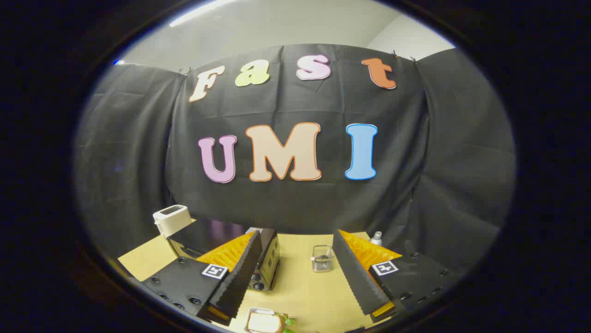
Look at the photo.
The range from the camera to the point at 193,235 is 14.8 in.
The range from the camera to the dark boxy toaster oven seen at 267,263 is 14.1 in.
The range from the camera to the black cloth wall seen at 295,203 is 29.4 in.
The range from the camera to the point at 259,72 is 25.5 in.
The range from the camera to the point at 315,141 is 26.9 in.
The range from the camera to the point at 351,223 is 29.0 in.
